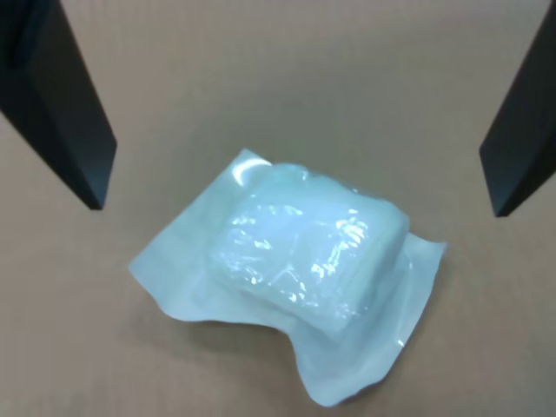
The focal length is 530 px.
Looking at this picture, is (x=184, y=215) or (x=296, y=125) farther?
(x=296, y=125)

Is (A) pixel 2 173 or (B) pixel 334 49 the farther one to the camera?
(B) pixel 334 49

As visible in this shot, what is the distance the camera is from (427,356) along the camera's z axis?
170 mm

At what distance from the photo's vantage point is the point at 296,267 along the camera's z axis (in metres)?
0.153

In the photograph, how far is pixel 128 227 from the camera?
0.647ft

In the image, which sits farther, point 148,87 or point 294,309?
point 148,87

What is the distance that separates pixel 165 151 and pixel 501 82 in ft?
0.476

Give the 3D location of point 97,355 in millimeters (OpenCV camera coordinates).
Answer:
(-58, 47, 172)

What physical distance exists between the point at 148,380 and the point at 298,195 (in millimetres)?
74

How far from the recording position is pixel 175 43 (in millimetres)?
249

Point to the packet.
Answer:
(303, 270)

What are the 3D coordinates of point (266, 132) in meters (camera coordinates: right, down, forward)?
(-0.006, -0.031, 0.220)

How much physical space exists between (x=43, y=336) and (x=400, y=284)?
0.117 meters

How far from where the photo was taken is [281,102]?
0.750ft

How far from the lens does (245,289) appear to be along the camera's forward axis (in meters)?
0.154

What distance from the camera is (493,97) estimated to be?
22.8 centimetres

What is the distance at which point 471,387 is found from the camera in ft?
0.543
